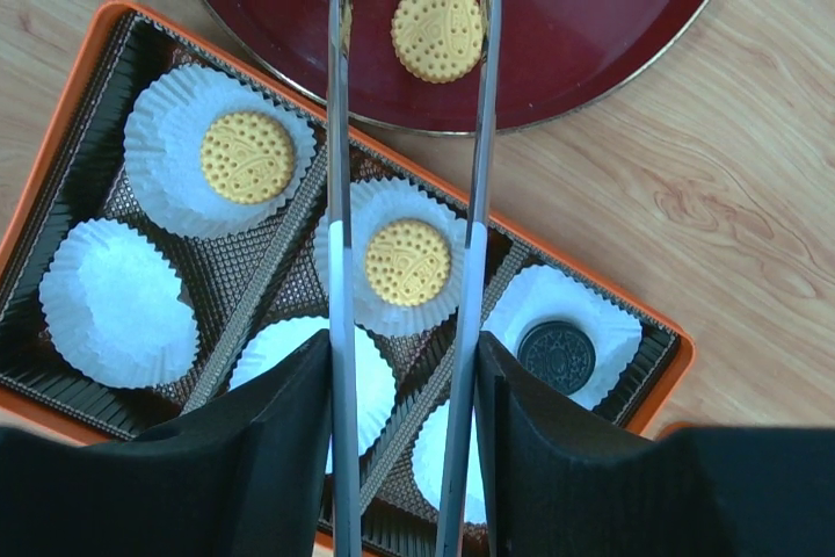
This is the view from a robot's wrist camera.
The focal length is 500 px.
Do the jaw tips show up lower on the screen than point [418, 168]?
Yes.
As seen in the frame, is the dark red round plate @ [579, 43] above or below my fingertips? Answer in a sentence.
In the frame, the dark red round plate @ [579, 43] is above the fingertips.
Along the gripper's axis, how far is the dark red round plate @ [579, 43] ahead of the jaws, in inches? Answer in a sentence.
For the fingertips to be even with the dark red round plate @ [579, 43], the arm must advance 7.5 inches.
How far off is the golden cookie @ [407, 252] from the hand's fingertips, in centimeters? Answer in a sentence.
The separation between the fingertips and the golden cookie @ [407, 252] measures 13.1 centimeters.
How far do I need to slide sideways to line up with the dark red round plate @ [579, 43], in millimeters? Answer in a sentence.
Seen from the wrist camera, the dark red round plate @ [579, 43] is offset from the fingertips by 89 millimeters to the right.
